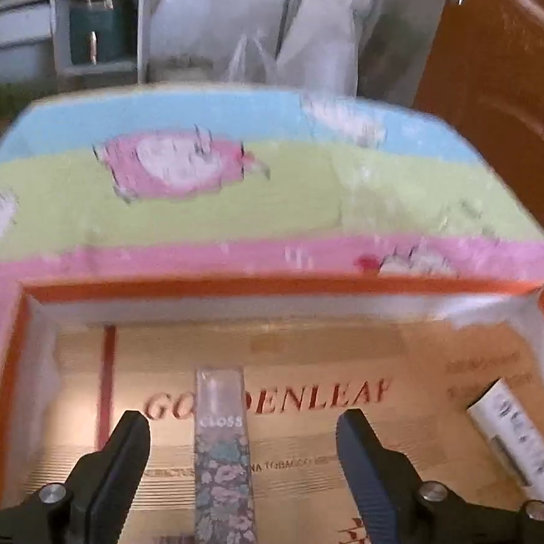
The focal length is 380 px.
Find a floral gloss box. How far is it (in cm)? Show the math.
Position in the image: (225, 473)
Opposite edges: (194, 478), (251, 477)
Size in the image = √((251 - 194)² + (478 - 477)²) = 57 px
True size ≈ 1.9 cm
Depth = focal length × true size / size in the image = 380 × 1.9 / 57 = 12.7 cm
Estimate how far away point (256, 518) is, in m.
0.13
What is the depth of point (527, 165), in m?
0.51
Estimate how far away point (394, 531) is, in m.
0.07
